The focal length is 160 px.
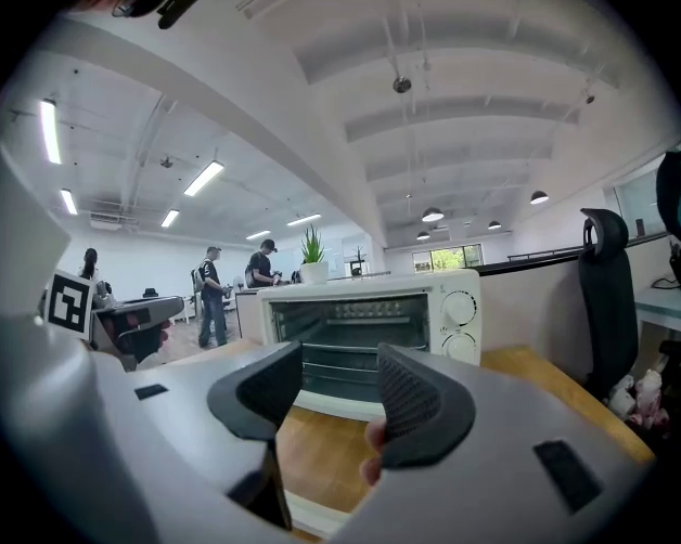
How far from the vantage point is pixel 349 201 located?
249.5 centimetres

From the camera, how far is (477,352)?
0.185m

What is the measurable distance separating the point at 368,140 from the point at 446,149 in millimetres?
1886

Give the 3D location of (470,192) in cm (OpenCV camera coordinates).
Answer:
(412.3, -250.0, 407.5)

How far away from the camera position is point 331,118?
6.691 ft

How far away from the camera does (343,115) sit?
2.106 m

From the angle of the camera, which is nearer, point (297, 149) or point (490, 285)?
point (490, 285)

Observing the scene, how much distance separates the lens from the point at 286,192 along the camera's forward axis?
4271mm

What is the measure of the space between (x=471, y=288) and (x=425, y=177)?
487.7cm

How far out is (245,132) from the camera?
0.865m

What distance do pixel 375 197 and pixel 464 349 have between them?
5.225m

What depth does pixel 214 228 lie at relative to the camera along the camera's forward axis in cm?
506.9

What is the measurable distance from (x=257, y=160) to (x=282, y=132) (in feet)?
8.182

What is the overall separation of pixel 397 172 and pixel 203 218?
20.846ft

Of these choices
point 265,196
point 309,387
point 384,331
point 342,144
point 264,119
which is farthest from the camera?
point 265,196

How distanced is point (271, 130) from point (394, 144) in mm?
2945

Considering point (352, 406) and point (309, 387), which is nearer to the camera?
point (352, 406)

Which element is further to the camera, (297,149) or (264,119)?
(297,149)

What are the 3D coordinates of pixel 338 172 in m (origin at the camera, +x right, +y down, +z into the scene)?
(-0.025, -1.446, 2.165)

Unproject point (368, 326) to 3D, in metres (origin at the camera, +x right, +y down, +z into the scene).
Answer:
(0.080, 0.161, 0.465)

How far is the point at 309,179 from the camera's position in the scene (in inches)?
64.54

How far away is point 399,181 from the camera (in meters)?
3.965

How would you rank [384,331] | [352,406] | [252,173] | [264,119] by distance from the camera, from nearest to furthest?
[352,406] < [384,331] < [264,119] < [252,173]
